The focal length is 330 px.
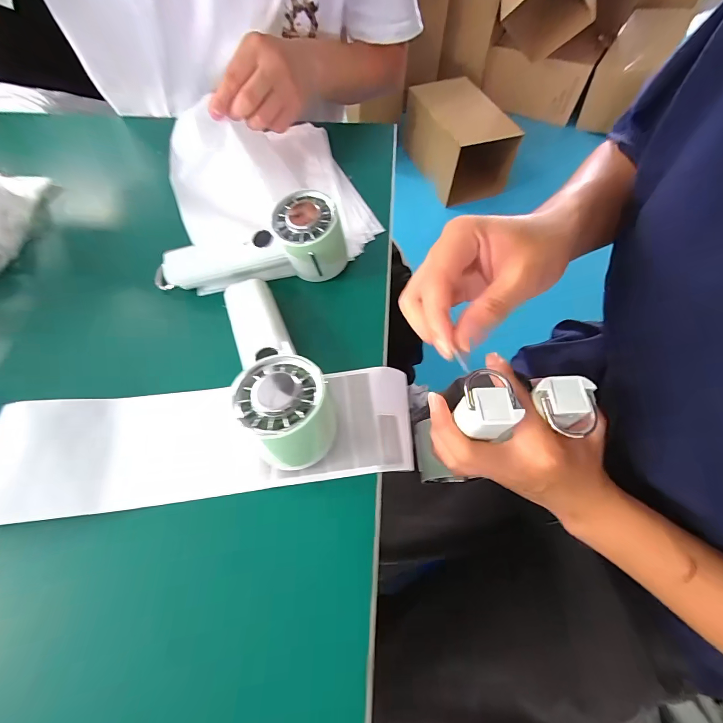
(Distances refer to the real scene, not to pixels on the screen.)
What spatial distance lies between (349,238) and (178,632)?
0.47 metres

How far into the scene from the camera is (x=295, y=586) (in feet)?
1.38

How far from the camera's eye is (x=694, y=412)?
26.0 centimetres

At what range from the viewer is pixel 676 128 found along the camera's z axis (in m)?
0.24

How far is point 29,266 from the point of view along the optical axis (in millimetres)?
372

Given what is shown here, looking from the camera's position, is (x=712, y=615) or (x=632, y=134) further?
(x=632, y=134)

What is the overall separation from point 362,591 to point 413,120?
5.773 ft

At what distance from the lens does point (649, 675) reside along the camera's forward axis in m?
0.29

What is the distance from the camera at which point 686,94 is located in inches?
9.07

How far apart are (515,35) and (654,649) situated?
197.0 cm

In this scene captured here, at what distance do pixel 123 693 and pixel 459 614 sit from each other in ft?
1.12

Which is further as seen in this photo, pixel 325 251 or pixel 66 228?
pixel 66 228

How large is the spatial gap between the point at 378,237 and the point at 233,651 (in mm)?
474

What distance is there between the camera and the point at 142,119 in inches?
19.64

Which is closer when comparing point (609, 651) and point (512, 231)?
point (512, 231)

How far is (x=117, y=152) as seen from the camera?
491 millimetres

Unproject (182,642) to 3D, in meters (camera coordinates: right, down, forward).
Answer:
(-0.194, 0.304, 0.362)

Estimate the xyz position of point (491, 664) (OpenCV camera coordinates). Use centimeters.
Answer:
(12.9, 30.0, 33.1)

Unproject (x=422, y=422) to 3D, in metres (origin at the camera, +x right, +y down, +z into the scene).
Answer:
(0.065, 0.065, 0.355)

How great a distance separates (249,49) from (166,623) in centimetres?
61.8

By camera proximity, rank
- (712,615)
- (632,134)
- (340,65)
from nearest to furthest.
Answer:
(712,615) → (632,134) → (340,65)

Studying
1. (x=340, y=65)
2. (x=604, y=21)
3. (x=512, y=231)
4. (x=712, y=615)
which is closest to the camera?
(x=512, y=231)

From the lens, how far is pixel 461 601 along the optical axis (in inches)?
14.75
